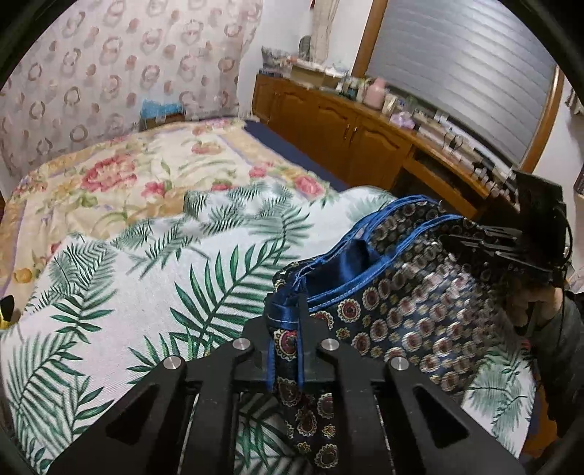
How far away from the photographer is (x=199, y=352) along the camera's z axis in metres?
0.132

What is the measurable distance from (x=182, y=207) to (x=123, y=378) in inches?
21.94

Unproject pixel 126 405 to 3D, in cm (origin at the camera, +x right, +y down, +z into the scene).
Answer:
(-4.6, 4.5, 4.0)

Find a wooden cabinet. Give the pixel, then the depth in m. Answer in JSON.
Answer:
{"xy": [347, 132], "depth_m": 1.255}

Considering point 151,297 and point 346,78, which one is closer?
point 151,297

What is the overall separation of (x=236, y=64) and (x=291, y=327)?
2.073 meters

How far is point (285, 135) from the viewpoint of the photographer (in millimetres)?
1663

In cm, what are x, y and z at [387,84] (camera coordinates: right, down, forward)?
(76.2, -122.1, 126.0)

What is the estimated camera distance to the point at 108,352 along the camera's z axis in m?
0.108

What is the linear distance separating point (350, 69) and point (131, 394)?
79.10 inches

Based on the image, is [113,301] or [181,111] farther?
[181,111]

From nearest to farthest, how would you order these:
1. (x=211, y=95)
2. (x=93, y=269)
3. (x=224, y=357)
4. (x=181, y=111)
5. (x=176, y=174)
(x=224, y=357)
(x=93, y=269)
(x=176, y=174)
(x=181, y=111)
(x=211, y=95)

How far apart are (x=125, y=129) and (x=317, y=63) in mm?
1618

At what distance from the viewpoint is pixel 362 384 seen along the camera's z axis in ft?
0.184

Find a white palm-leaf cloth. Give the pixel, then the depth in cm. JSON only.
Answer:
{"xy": [146, 292], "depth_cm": 14.7}

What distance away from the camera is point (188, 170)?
2.392 ft

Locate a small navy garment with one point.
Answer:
(394, 314)

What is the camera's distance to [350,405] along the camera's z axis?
1.90 inches

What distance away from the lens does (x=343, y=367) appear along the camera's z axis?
64 millimetres

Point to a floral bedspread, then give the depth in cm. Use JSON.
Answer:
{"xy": [146, 172], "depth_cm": 68.1}

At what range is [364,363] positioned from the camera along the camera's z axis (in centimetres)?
6.6
